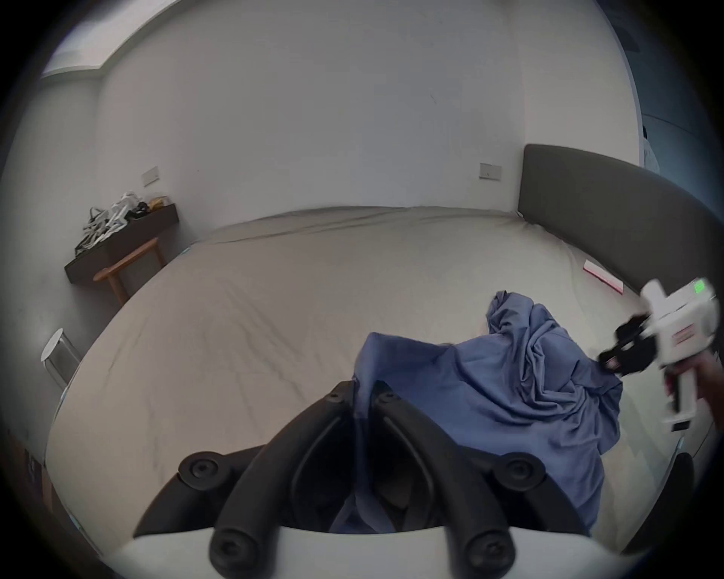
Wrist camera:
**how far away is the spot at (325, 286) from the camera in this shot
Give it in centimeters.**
The camera is 49.9 cm from the spot at (325, 286).

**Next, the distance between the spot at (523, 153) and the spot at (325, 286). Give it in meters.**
My estimate is 1.532 m.

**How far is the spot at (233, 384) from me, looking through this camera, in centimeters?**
About 27.4 cm.

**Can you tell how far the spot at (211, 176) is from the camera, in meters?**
It's about 0.935 m away.

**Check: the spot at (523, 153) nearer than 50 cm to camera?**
Nope

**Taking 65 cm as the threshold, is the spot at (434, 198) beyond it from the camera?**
Yep

